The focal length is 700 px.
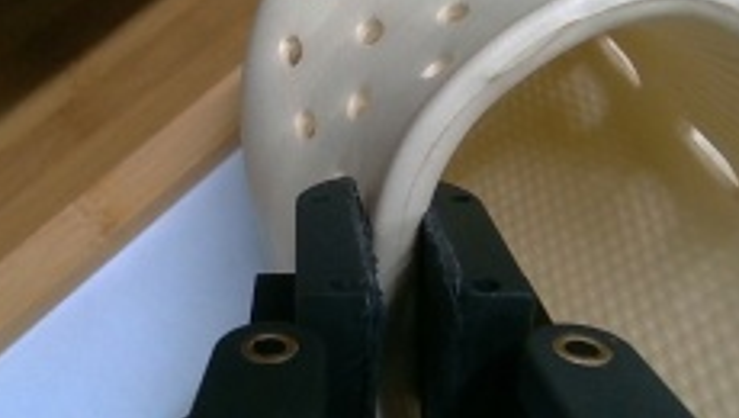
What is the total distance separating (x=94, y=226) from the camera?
21.0 cm

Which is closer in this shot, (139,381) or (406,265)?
(406,265)

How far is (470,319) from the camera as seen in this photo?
77 mm

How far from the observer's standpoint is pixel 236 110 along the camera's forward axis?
22.8 centimetres

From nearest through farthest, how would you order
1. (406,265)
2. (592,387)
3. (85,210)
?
(592,387) < (406,265) < (85,210)

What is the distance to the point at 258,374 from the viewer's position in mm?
67

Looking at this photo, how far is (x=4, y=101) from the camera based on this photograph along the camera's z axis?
0.24 meters

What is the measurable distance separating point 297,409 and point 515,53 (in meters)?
0.06

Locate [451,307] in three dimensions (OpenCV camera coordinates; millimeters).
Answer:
(9, 11, 79)

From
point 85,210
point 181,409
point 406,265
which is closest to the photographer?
point 406,265

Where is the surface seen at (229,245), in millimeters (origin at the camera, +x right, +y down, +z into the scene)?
(-43, 11, 212)

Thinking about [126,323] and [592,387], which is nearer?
[592,387]

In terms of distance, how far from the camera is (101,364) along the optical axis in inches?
7.75

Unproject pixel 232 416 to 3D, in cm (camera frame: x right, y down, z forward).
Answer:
(-1.2, 1.8, 6.1)

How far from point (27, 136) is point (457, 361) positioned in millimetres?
207

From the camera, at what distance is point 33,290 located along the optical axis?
0.660ft

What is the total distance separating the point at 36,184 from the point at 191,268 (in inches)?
2.48

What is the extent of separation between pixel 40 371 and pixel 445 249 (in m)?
0.16

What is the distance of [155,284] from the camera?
0.682 ft

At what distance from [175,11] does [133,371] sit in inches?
5.43

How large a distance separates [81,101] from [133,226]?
2.33 inches

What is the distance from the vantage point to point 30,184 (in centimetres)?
22.3

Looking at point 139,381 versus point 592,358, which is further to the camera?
point 139,381
